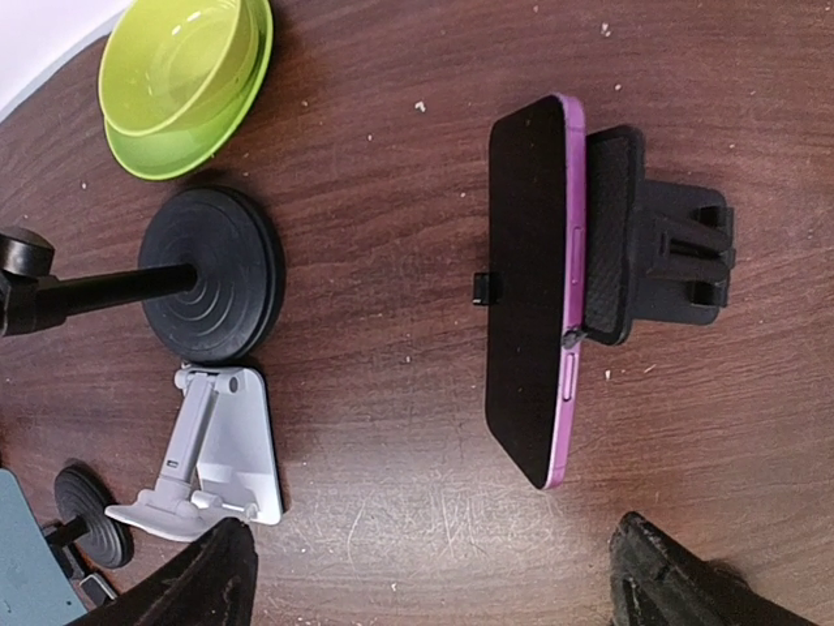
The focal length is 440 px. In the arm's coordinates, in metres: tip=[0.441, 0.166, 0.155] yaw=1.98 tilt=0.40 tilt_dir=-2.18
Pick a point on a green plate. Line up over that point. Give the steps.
Green plate: pixel (163, 155)
Going straight down, the gripper lands at: (483, 401)
Offset right in the picture: about -0.200 m
Offset up in the picture: about 0.147 m
Picture right, in the arm's axes = (cos(yaw), sin(yaw)) = (cos(1.98), sin(1.98)) = (-0.398, 0.917)
Picture up, in the arm's axes = (-sin(yaw), cos(yaw)) = (-0.917, -0.398)
Move = offset right * picture right + offset up * picture up = -0.200 * (-0.398, 0.917) + 0.147 * (-0.917, -0.398) = (-0.055, -0.242) m
New position = tip + move = (0.441, 0.166) + (-0.055, -0.242) = (0.386, -0.076) m
Distance to move = sqrt((-0.055)^2 + (-0.242)^2) = 0.248 m
Already lined up (within 0.02 m)? 0.248 >= 0.02, so no
